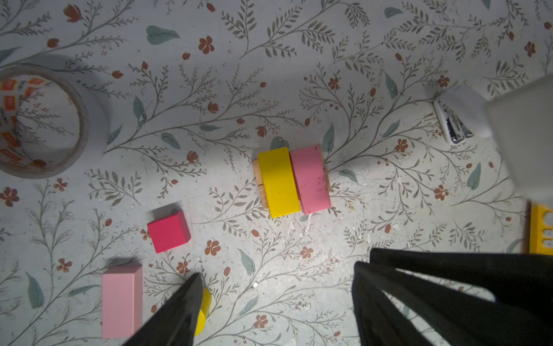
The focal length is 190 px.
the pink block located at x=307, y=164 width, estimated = 0.03 metres.
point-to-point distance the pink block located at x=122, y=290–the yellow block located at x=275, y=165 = 0.19 metres.
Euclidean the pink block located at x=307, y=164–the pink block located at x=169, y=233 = 0.15 metres.
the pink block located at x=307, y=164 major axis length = 0.06 metres.
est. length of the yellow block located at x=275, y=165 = 0.06 metres.
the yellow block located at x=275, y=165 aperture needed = 0.03 metres.
